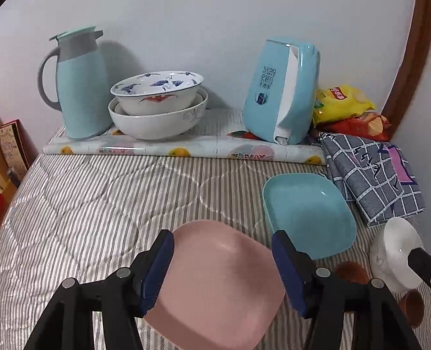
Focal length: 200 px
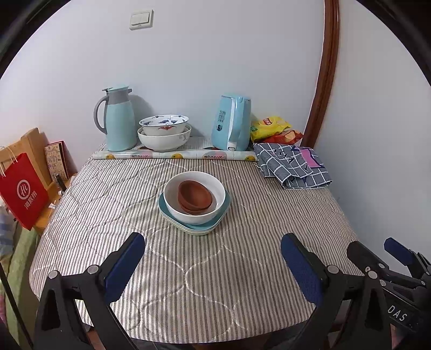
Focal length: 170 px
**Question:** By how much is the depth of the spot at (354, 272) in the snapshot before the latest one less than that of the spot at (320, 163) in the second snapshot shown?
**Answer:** 13.4 inches.

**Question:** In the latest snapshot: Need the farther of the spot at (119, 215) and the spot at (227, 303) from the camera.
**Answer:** The spot at (119, 215).

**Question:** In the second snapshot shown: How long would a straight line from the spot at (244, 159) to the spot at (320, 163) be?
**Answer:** 11.9 inches.

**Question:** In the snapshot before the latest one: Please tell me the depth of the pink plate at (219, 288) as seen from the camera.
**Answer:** 7.8 inches.

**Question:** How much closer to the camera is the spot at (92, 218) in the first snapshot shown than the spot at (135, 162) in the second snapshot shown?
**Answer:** 10.1 inches.

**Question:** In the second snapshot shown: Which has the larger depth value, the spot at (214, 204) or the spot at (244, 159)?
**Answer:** The spot at (244, 159).

